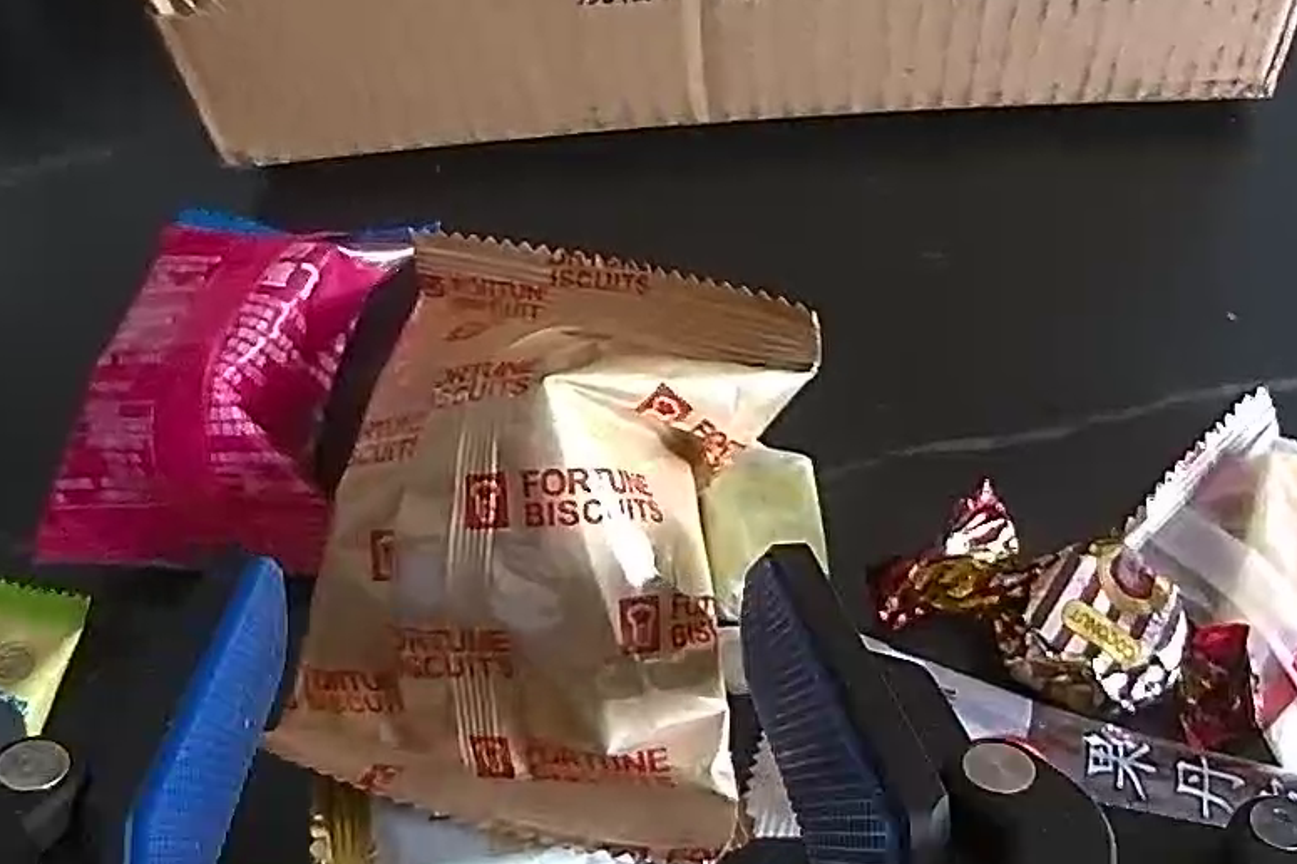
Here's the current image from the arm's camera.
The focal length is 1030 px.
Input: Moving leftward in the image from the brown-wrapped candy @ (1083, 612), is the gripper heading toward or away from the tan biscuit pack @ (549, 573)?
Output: toward
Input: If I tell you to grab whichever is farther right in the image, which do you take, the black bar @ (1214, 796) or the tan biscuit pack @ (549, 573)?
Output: the black bar
